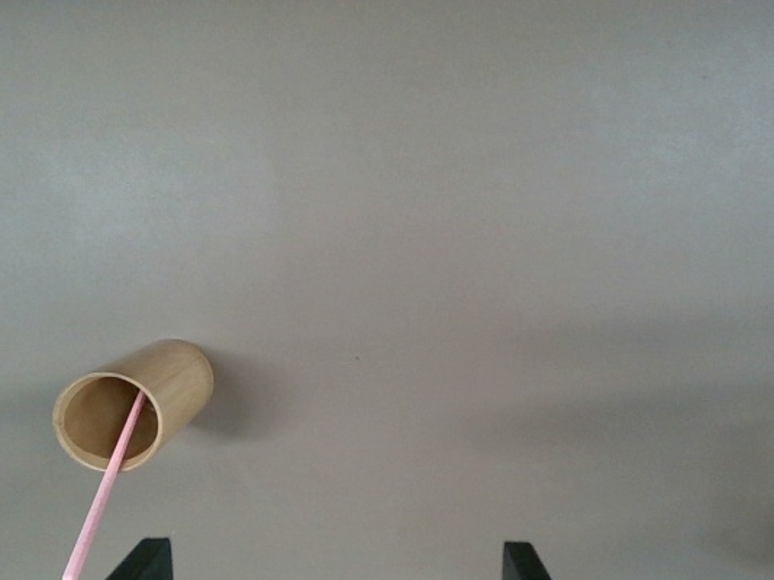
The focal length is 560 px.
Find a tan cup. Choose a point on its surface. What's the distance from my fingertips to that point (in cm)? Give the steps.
Where the fingertips would meet: at (343, 554), depth ≈ 16.4 cm
Tan cup: at (171, 370), depth ≈ 46.5 cm
Forward = object depth − fingertip depth = 46.5 − 16.4 = 30.1 cm
Right of the fingertips ≈ -16.3 cm
Down from the fingertips ≈ -4.3 cm
Total distance = √(forward² + right² + down²) = √(30.1² + (-16.3)² + (-4.3)²) = 34.5 cm
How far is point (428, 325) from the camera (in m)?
0.52
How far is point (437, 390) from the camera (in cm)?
53.4
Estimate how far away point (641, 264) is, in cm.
50.6
